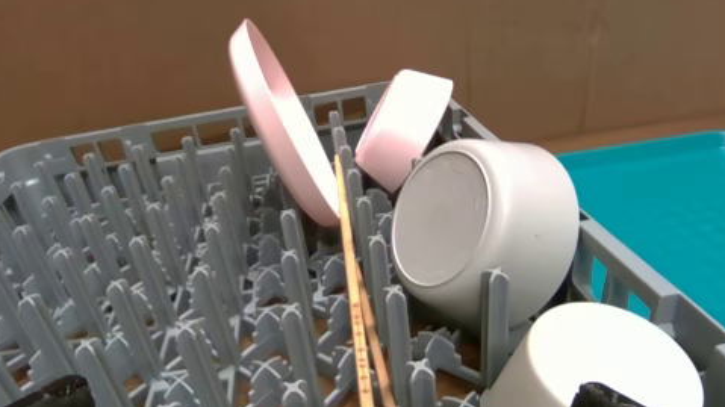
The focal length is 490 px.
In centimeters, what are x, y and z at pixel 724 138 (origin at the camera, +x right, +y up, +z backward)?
(38.0, 6.8, -54.1)

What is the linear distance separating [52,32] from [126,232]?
0.826 ft

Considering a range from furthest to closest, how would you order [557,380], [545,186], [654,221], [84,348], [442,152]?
1. [654,221]
2. [442,152]
3. [545,186]
4. [84,348]
5. [557,380]

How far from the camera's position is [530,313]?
0.27m

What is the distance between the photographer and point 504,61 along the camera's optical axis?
1.930 feet

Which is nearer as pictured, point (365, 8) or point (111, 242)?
point (111, 242)

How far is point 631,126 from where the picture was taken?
2.094 ft

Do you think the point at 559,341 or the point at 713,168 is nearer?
the point at 559,341

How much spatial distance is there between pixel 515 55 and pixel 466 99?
71mm

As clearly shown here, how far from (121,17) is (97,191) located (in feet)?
0.62

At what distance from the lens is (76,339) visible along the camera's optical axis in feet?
1.18

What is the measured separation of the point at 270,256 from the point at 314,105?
0.715 ft

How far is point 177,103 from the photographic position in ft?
1.88

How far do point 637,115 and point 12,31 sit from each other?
73.8cm

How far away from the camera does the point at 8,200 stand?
0.49 meters

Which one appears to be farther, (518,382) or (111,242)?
(111,242)

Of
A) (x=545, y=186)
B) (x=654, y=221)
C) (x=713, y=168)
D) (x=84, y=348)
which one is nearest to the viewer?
(x=84, y=348)

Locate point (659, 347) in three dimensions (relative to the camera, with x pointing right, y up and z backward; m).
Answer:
(0.107, -0.052, -0.181)

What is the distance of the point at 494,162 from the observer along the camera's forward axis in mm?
266

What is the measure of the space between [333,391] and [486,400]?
100 mm

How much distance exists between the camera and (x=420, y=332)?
309mm

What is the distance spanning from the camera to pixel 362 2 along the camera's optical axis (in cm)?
54.2

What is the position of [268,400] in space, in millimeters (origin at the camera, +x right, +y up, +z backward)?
(-56, -117, -284)
